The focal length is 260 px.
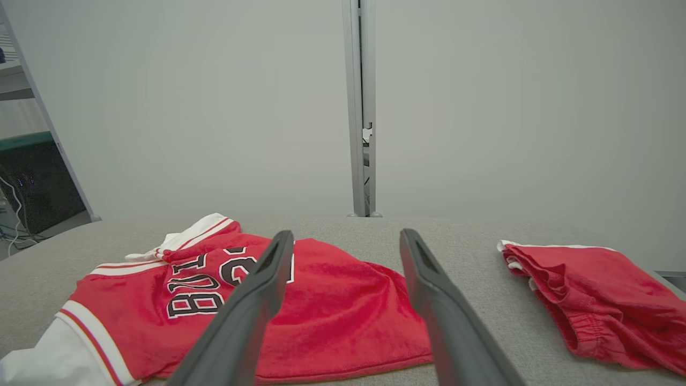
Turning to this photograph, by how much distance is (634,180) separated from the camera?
2.097 feet

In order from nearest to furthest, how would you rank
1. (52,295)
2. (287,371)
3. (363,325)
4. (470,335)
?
1. (470,335)
2. (287,371)
3. (363,325)
4. (52,295)

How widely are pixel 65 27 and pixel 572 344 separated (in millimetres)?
1231

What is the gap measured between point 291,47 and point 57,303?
634 millimetres

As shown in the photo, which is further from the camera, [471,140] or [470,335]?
[471,140]

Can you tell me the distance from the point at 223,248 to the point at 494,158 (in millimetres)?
663

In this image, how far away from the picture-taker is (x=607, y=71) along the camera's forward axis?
0.563 m

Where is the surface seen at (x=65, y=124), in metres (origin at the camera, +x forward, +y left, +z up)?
(0.801, 0.884, 0.216)

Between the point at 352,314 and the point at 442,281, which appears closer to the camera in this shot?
the point at 442,281

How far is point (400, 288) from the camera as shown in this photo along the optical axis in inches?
10.59

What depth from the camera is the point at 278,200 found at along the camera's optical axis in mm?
801

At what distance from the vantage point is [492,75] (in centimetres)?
60.8

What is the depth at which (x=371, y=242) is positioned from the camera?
1.265 feet

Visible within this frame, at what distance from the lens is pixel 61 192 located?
1.330m

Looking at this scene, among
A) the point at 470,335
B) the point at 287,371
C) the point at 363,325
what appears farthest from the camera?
the point at 363,325

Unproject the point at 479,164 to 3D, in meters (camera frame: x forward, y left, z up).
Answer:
(0.689, -0.355, 0.072)

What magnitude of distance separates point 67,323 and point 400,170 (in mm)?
670

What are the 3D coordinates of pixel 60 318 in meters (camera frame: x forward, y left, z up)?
(0.221, 0.250, -0.112)

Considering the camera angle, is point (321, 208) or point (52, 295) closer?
point (52, 295)

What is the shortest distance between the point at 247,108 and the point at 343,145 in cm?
27.7

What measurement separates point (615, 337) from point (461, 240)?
0.654ft

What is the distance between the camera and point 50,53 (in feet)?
2.363

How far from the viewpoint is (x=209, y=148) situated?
769 mm
